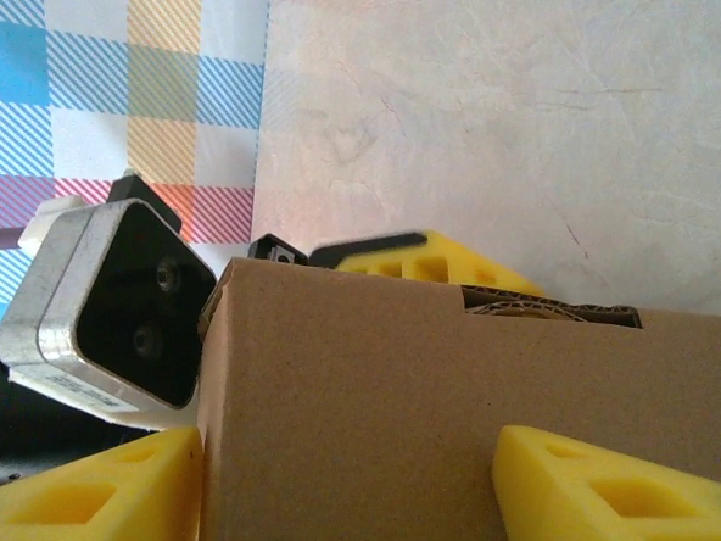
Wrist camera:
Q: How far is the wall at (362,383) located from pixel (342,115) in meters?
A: That's roughly 0.347 m.
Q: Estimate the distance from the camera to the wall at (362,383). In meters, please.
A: That's 0.096 m.
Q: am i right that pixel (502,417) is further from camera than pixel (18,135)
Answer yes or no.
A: No.
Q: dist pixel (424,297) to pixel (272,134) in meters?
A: 0.522 m or so.
